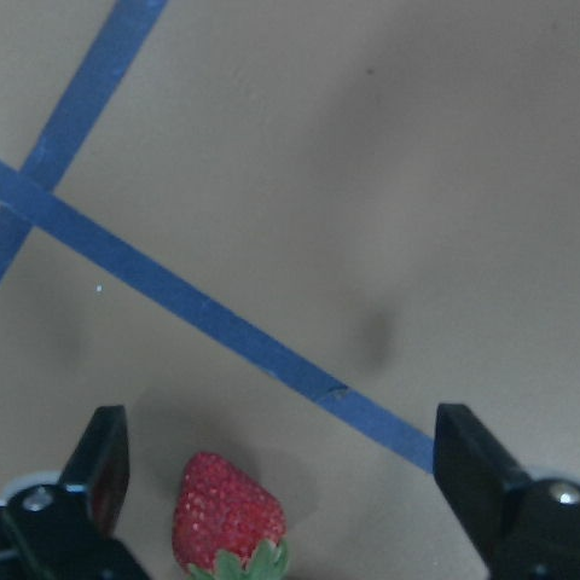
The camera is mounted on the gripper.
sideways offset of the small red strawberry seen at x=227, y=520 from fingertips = left 0.014 metres
